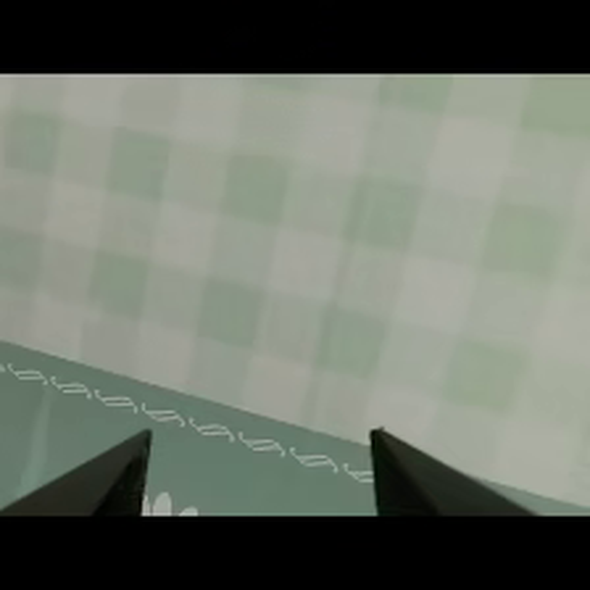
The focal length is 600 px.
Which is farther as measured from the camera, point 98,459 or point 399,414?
point 399,414

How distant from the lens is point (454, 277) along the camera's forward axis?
1.152 ft

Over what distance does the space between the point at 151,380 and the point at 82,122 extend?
0.582 feet

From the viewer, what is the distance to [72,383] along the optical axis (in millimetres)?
428

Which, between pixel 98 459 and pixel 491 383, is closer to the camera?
pixel 98 459

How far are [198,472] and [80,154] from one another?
22.9 centimetres

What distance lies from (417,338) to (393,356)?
1.8cm

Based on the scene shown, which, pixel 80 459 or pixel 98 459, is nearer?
pixel 98 459

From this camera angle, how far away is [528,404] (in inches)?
13.76

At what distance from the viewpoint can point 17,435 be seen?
44.2 cm

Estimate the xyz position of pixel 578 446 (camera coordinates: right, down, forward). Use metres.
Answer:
(0.183, 0.068, 0.346)

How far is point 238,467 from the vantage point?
15.89 inches

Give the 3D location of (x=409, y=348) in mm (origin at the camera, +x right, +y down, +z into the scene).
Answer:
(92, 13, 363)

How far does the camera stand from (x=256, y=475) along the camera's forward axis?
40.0cm

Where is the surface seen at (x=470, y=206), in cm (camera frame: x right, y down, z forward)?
(12.2, -6.9, 34.4)

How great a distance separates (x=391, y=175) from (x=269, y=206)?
0.075 meters

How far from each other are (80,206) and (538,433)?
32.1 centimetres

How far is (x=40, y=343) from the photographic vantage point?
0.430 metres

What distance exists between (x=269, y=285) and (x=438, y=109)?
141 millimetres

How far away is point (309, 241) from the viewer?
14.56 inches

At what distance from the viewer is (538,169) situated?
1.091 ft
